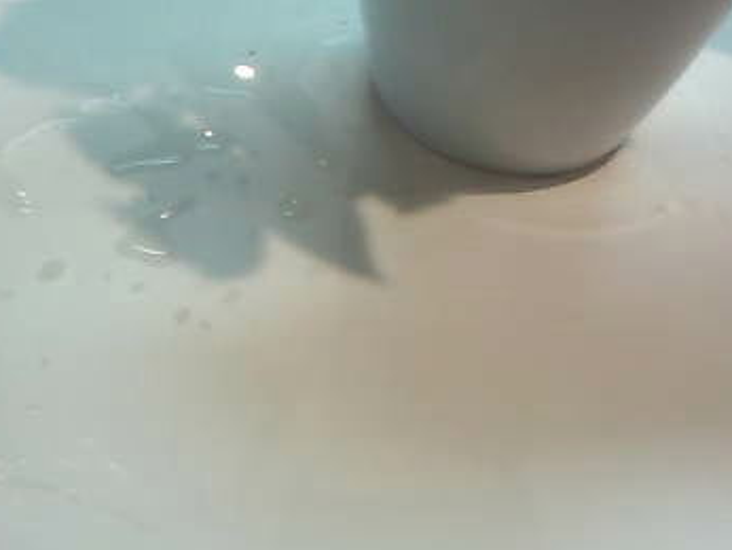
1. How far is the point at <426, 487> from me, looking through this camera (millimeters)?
222 millimeters
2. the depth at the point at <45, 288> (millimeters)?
245 millimeters
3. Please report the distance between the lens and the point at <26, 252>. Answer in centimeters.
25.3 centimeters
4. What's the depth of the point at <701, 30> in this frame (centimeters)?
26.9 centimeters
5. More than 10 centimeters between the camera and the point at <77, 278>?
Yes
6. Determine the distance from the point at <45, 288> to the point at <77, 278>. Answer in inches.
0.3 inches
